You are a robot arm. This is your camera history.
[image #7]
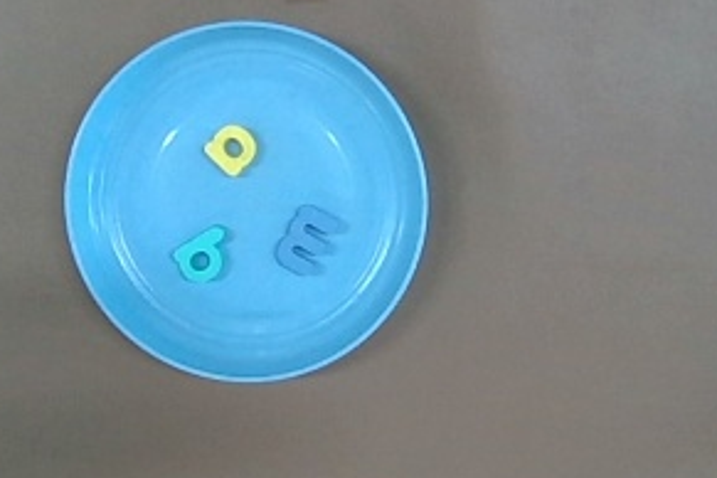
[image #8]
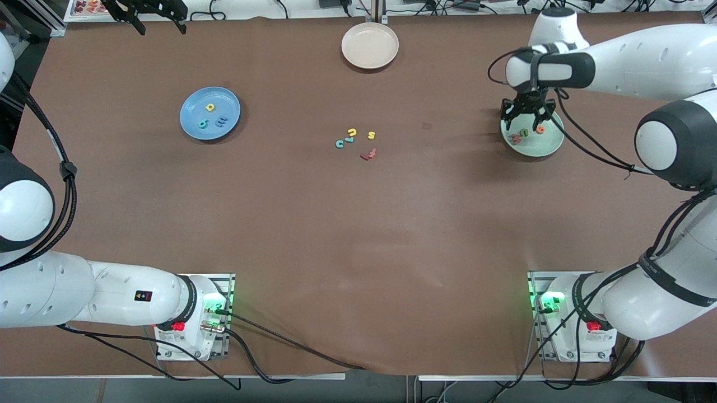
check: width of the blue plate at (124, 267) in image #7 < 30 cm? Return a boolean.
True
